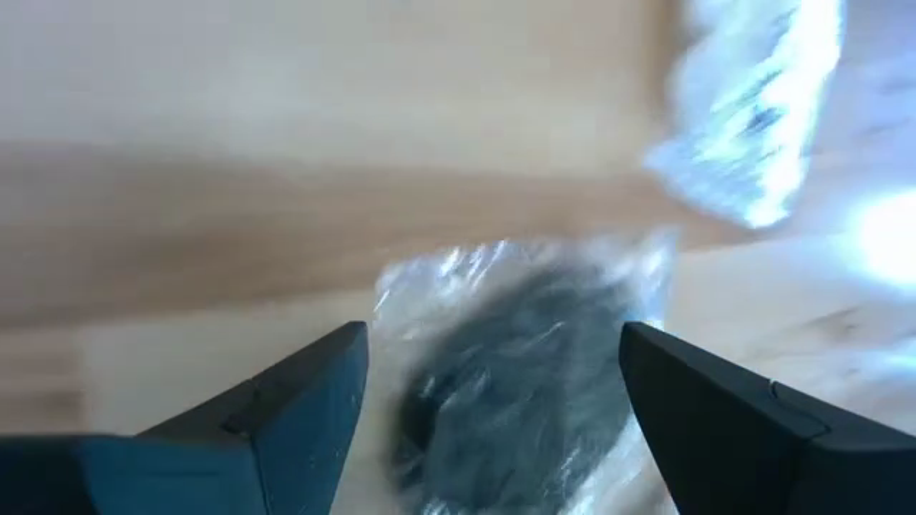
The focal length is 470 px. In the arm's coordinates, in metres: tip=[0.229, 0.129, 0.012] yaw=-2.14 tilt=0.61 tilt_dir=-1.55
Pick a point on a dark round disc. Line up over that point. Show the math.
Dark round disc: pixel (524, 365)
Where the gripper would land: (454, 328)
Error right in the image ≈ 0.025 m
Error up in the image ≈ -0.014 m
Image right, in the arm's axes = (cos(yaw), sin(yaw)) = (cos(-2.14), sin(-2.14)) = (-0.539, -0.842)
Image up, in the arm's axes = (-sin(yaw), cos(yaw)) = (0.842, -0.539)
Move = error right * image right + error up * image up = 0.025 * (-0.539, -0.842) + (-0.014) * (0.842, -0.539) = (-0.025, -0.014) m
Goal = tip + move = (0.229, 0.129) + (-0.025, -0.014) = (0.204, 0.115) m
Length of the move = sqrt((-0.025)^2 + (-0.014)^2) = 0.029 m
Lined up already (within 0.02 m)? 0.029 >= 0.02, so no
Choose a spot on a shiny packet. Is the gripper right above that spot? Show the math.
Shiny packet: pixel (759, 106)
Where the gripper would land: (454, 328)
Error right in the image ≈ 0.104 m
Error up in the image ≈ 0.071 m
Image right, in the arm's axes = (cos(yaw), sin(yaw)) = (cos(-2.14), sin(-2.14)) = (-0.539, -0.842)
Image up, in the arm's axes = (-sin(yaw), cos(yaw)) = (0.842, -0.539)
Move = error right * image right + error up * image up = 0.104 * (-0.539, -0.842) + 0.071 * (0.842, -0.539) = (0.004, -0.126) m
Goal = tip + move = (0.229, 0.129) + (0.004, -0.126) = (0.233, 0.003) m
Length of the move = sqrt(0.004^2 + (-0.126)^2) = 0.126 m
Lined up (within 0.02 m)? 0.126 >= 0.02, so no
